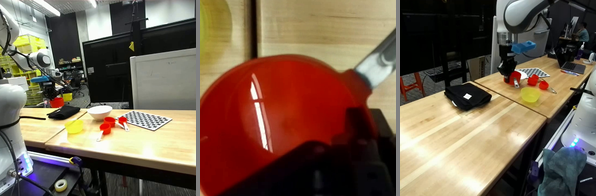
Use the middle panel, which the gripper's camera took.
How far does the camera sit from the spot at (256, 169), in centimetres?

It's about 18.2 cm away.

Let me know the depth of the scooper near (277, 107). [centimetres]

Estimated at 18.0 cm.

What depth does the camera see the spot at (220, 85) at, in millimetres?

Roughly 167 mm.

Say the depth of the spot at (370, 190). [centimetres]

The camera is 9.0 cm from the spot at (370, 190).

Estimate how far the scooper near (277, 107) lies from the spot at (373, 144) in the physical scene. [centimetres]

They're about 7.1 cm apart.

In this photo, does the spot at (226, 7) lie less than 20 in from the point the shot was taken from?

yes

